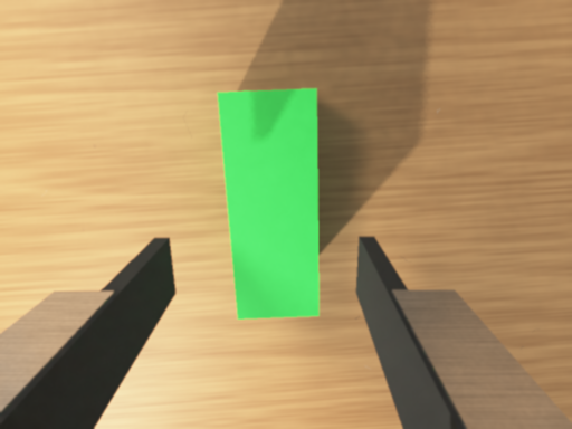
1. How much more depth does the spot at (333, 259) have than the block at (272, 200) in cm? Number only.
7.2
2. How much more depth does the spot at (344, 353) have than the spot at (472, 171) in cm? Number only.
3.7
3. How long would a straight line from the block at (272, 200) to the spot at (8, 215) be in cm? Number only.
17.5
